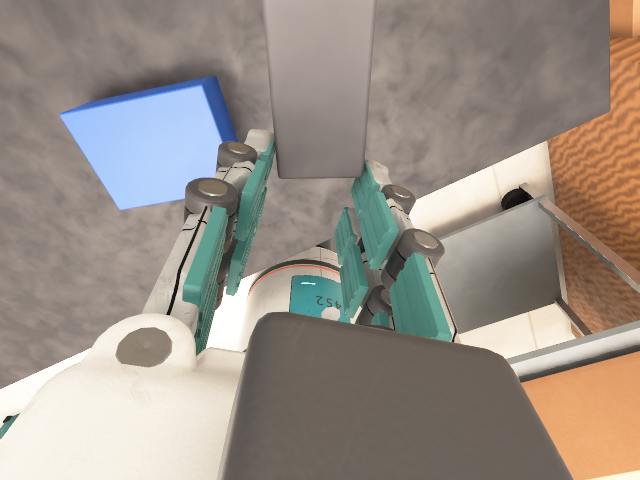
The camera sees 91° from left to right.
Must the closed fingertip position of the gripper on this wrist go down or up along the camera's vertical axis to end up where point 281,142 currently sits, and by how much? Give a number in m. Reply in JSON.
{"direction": "up", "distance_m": 0.027}

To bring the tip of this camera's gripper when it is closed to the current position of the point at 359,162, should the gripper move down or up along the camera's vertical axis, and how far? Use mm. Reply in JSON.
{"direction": "up", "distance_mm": 20}

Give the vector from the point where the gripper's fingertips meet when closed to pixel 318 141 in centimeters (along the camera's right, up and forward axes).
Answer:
(0.5, 2.8, -1.3)

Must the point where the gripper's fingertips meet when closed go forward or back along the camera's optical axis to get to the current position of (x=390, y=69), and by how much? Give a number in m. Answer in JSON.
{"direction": "forward", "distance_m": 0.219}

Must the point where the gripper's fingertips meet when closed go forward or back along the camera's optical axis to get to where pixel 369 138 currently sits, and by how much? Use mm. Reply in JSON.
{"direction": "forward", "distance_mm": 265}

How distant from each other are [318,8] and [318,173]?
6.1 cm

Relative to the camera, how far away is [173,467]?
37mm

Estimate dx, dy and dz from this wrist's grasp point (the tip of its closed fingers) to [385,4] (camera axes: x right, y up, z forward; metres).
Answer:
(0.075, 0.233, 0.183)

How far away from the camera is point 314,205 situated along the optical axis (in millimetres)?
471

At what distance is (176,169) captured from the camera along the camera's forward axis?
37.1cm

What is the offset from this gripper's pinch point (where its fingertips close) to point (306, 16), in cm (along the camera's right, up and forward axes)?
(0.1, 6.3, -3.8)

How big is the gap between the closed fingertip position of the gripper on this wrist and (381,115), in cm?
29.8

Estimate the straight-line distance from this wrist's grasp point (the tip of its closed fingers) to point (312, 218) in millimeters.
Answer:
336

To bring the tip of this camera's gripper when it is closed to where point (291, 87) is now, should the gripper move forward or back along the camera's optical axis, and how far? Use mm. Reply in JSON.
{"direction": "back", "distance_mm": 25}

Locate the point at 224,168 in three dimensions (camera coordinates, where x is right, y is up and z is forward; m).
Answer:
(-0.035, 0.026, 0.116)

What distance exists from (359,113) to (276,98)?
0.034m

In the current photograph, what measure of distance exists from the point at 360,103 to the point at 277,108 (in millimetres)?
34

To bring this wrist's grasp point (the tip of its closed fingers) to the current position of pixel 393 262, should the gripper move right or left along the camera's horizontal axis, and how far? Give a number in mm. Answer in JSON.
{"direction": "right", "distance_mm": 31}

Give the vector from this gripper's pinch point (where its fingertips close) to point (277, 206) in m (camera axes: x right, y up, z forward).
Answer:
(-0.058, 0.035, 0.322)

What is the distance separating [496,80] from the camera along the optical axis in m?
0.376
